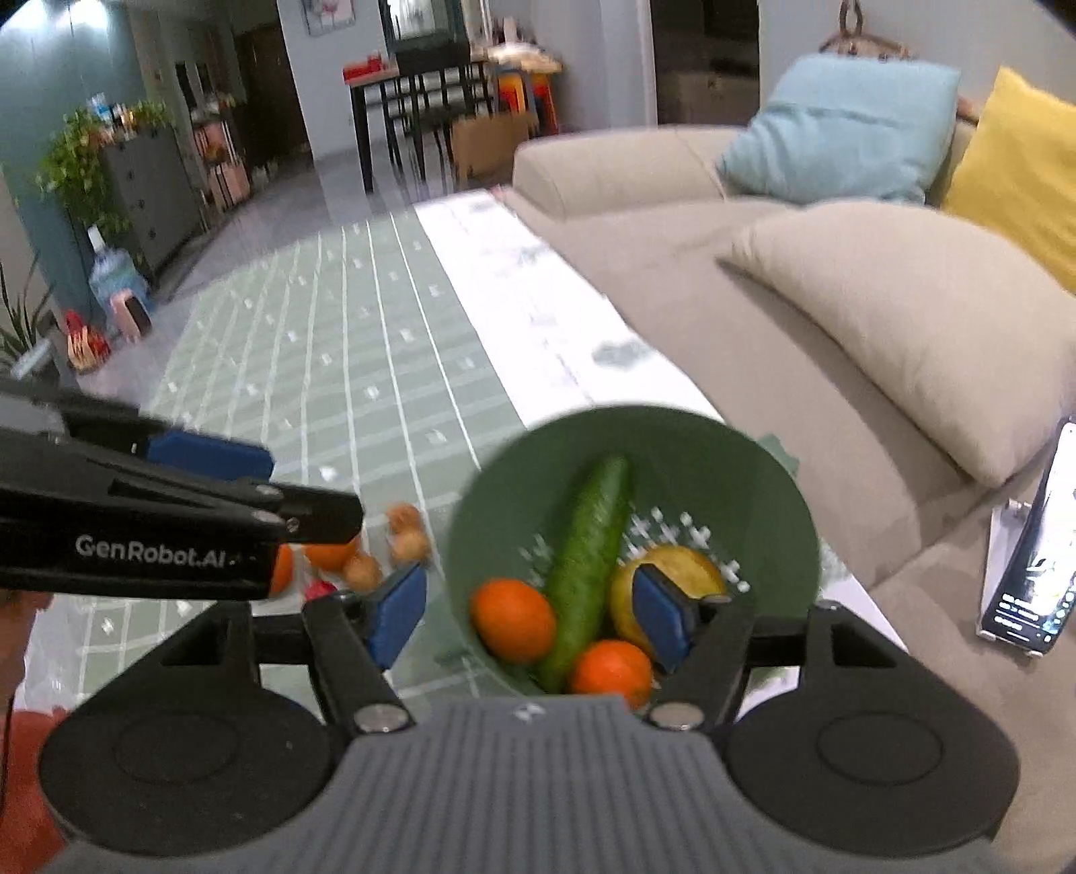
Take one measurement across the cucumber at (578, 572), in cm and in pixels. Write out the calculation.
Actual size ≈ 3.2 cm
Opposite edges: (553, 566), (608, 580)
Size in pixels = sqrt((608 - 553)^2 + (580 - 566)^2) = 57 px
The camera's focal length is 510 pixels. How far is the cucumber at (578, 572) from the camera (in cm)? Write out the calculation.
Depth = focal length * actual size / size in pixels = 510 * 3.2 / 57 = 28.6 cm
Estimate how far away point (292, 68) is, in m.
3.225
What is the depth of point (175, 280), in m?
2.277
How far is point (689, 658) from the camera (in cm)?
7.2
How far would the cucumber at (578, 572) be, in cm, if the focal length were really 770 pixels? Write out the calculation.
Depth = focal length * actual size / size in pixels = 770 * 3.2 / 57 = 43.2 cm
